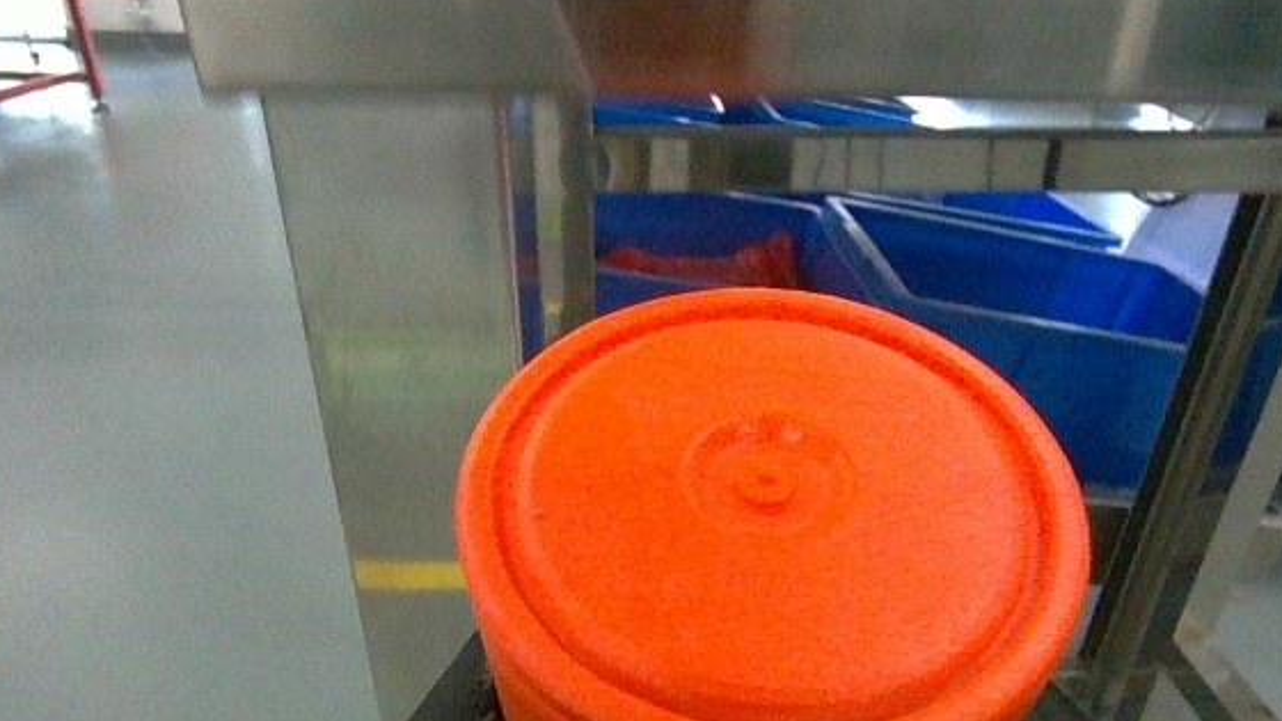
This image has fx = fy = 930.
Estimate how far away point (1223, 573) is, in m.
0.825
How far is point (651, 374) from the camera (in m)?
0.073
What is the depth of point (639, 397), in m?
0.072
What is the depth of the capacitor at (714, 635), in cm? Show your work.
Actual size ≈ 4.0 cm
Edges: (481, 635), (1072, 635)
Size in pixels = 1072 - 481 = 591 px
Depth = focal length · actual size / size in pixels = 930 · 4.0 / 591 = 6.3 cm
